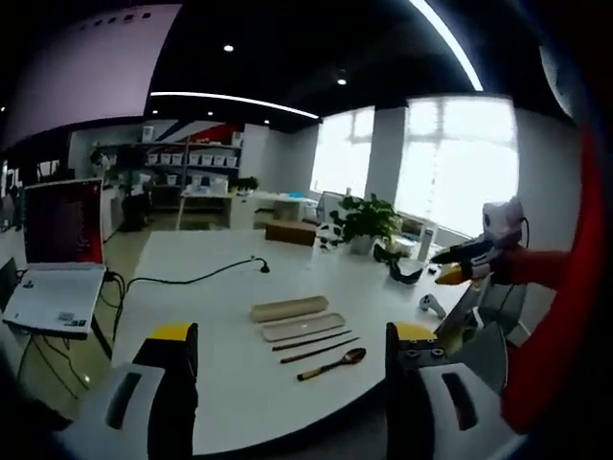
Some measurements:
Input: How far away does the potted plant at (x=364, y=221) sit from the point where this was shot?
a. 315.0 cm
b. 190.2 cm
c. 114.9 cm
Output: c
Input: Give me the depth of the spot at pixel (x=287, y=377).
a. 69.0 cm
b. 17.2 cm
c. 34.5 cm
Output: c
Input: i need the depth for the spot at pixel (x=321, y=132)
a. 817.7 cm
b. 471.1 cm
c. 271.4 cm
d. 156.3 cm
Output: b
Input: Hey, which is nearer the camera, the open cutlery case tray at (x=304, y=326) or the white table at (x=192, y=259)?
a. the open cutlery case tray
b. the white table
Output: a
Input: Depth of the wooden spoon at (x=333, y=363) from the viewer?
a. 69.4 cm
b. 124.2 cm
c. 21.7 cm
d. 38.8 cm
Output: d
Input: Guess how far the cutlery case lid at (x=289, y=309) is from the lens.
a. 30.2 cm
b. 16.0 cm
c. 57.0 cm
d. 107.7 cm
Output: c
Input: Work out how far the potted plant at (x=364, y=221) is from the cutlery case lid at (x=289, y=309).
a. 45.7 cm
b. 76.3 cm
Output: b
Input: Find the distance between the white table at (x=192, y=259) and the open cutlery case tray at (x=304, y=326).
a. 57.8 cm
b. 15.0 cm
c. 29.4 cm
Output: a
